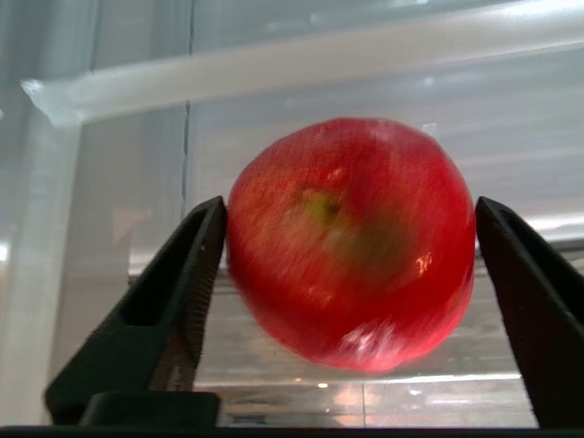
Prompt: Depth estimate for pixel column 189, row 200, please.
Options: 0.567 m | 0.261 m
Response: 0.261 m

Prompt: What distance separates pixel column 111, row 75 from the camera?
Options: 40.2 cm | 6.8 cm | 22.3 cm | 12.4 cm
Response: 22.3 cm

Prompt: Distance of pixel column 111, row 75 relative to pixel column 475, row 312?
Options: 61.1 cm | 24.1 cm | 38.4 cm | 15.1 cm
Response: 24.1 cm

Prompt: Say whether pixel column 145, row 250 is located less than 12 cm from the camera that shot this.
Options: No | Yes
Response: No

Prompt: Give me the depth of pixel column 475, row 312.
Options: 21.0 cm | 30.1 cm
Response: 21.0 cm

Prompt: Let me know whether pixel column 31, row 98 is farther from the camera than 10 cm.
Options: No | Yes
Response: Yes

